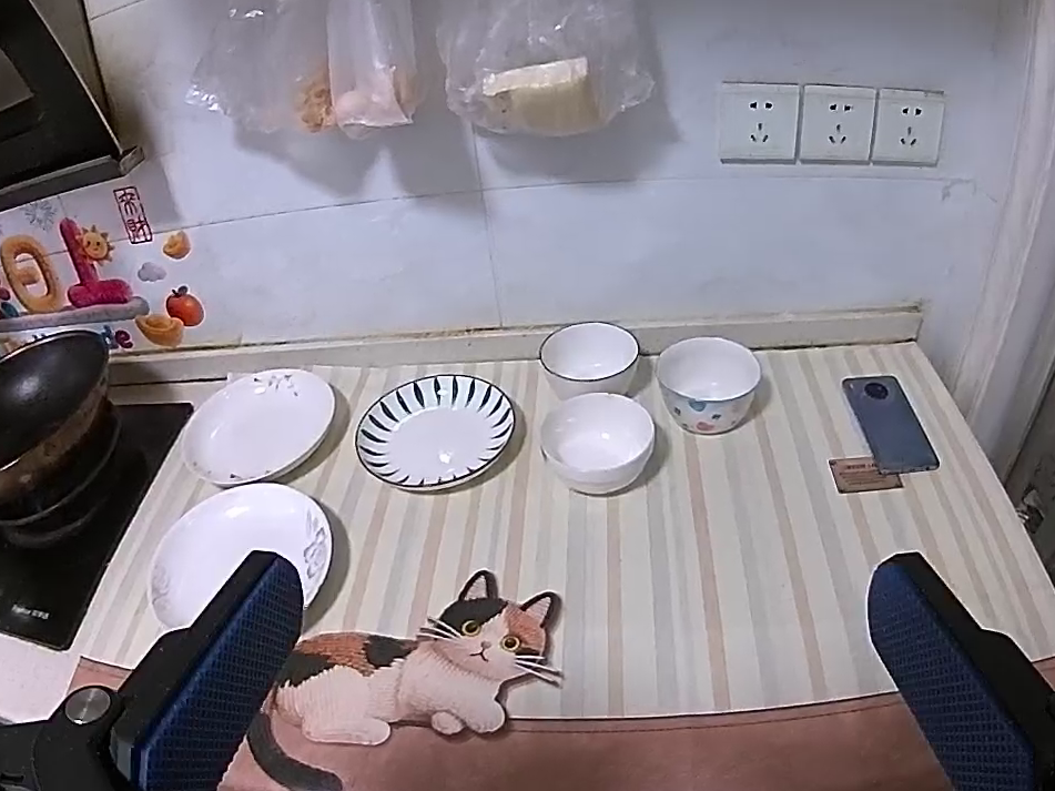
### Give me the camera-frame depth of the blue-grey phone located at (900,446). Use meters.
Roughly 0.677 m from the viewpoint.

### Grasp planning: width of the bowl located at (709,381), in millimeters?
Probably around 106 mm.

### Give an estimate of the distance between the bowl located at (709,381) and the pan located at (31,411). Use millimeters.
879 mm

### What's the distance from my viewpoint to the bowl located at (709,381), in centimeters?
74.4 cm from the camera.

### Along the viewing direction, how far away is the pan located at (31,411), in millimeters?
Around 697 mm.

